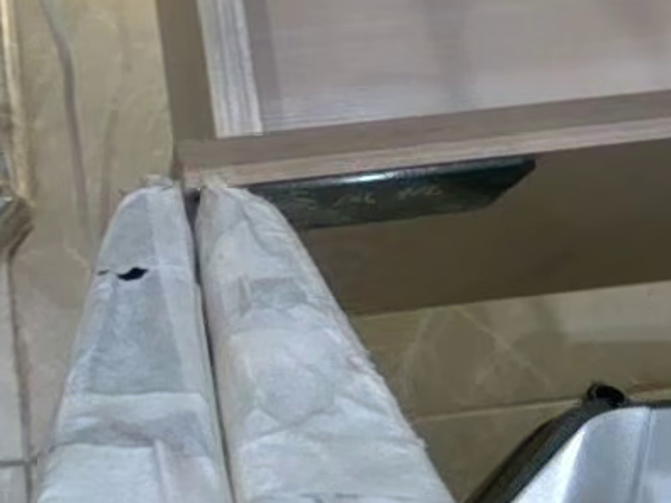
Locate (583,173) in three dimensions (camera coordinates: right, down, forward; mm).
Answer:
(66, -22, 332)

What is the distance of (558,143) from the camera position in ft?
0.999

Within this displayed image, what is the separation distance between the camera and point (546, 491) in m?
0.511

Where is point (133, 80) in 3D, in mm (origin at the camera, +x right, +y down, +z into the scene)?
(-149, -124, 775)

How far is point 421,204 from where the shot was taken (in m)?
0.328

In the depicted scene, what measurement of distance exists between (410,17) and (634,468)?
0.228m

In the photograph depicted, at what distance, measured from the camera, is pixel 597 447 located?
518 millimetres

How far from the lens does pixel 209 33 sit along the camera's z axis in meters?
0.388

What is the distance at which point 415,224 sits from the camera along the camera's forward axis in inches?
13.66

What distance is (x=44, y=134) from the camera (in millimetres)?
752

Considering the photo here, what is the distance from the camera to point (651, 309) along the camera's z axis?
2.624 ft

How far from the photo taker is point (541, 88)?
54.3 cm

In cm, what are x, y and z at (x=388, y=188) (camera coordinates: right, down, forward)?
(1.2, -1.7, 30.7)
